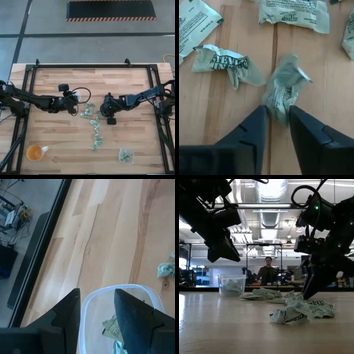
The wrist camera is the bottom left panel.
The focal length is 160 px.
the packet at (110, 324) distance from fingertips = 6.9 centimeters
